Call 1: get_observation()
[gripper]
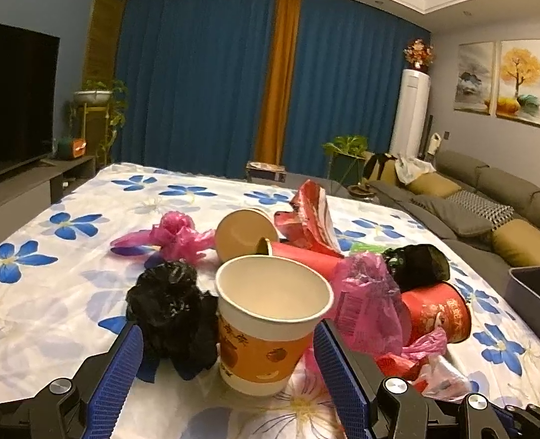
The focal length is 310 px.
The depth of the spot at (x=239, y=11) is 9 ft.
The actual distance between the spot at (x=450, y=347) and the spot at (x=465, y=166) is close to 9 ft.
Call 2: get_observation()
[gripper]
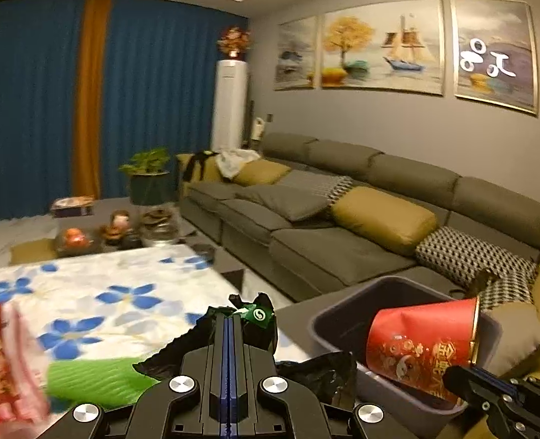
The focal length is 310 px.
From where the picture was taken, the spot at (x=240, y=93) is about 10 ft away.
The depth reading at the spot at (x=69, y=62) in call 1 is 6 ft.
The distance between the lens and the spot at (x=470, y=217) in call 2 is 5 ft.
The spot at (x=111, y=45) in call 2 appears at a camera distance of 8 ft.
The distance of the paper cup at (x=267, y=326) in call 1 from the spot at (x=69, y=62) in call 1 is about 8 ft.
